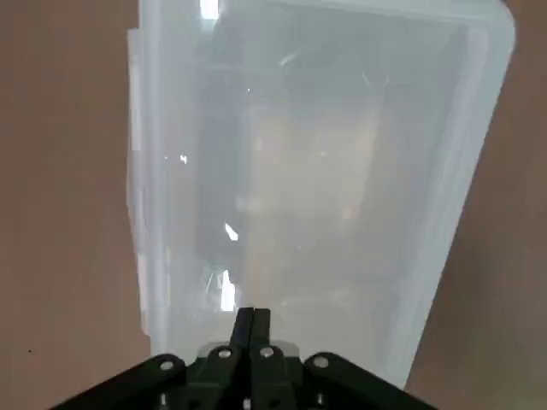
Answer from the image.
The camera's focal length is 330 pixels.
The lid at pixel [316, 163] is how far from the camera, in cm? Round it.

26 centimeters

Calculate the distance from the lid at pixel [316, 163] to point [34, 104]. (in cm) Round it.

23 centimeters

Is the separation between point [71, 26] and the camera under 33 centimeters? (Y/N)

Y

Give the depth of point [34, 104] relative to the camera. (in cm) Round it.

26 centimeters

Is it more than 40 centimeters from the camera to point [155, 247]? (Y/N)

N

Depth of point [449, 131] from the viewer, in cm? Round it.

26 centimeters

